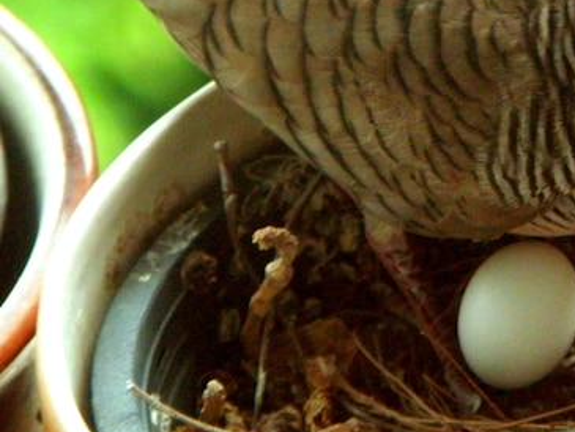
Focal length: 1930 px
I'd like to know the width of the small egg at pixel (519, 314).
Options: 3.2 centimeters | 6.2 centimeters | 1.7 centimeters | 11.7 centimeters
1.7 centimeters

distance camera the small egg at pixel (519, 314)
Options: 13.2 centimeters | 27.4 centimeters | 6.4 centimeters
27.4 centimeters

